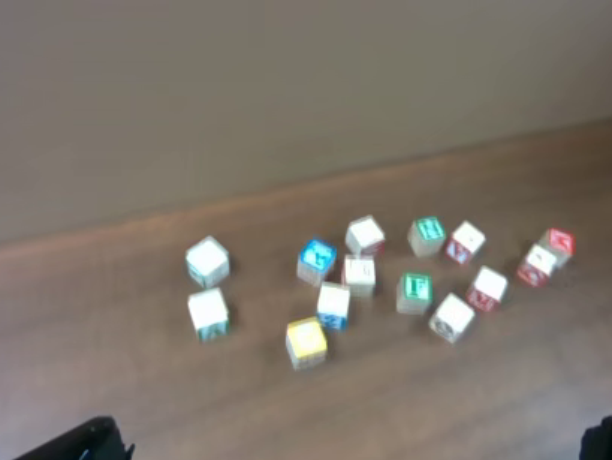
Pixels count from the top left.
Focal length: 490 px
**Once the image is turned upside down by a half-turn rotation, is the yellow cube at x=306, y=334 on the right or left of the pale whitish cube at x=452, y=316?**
right

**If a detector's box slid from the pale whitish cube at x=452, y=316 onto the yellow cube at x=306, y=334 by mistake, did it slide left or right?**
left

